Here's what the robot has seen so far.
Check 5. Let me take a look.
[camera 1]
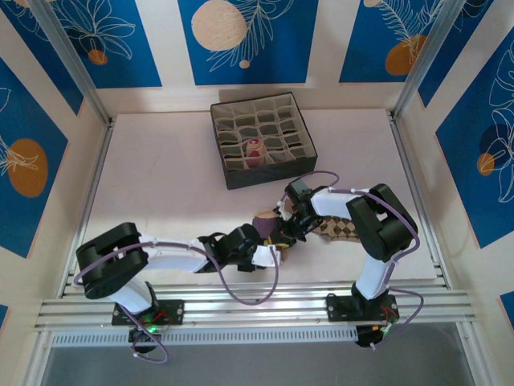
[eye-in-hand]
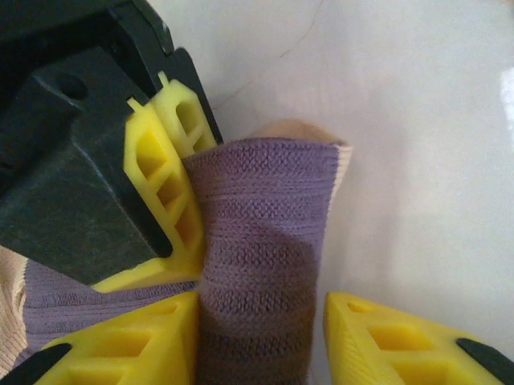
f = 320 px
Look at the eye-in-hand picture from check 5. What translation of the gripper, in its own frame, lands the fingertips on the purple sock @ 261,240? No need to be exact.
1 mm to the left; 25 mm up; 1 mm back
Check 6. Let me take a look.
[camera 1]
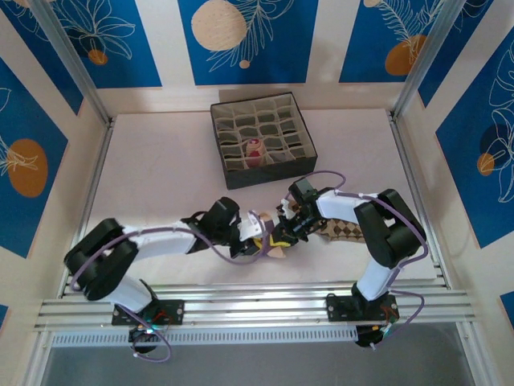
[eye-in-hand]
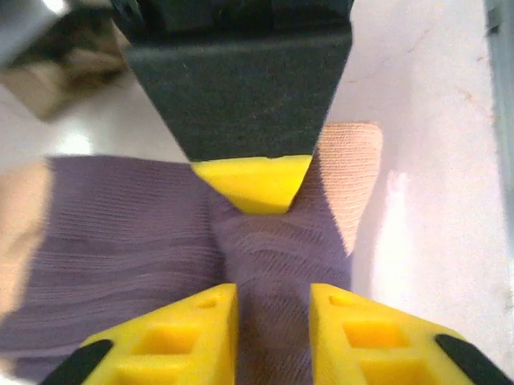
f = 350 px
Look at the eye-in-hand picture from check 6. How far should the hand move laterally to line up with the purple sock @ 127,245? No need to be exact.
59 mm to the left
